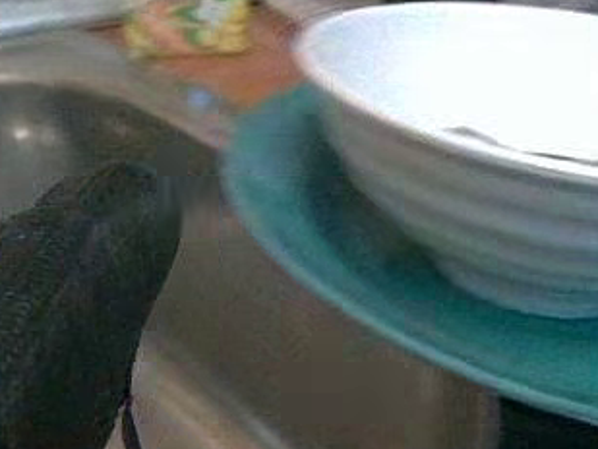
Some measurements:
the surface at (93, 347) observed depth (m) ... 0.08
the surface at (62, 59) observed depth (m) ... 0.45
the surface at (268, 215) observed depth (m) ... 0.21
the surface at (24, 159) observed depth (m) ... 0.44
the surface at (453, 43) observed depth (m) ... 0.29
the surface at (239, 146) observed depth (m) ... 0.25
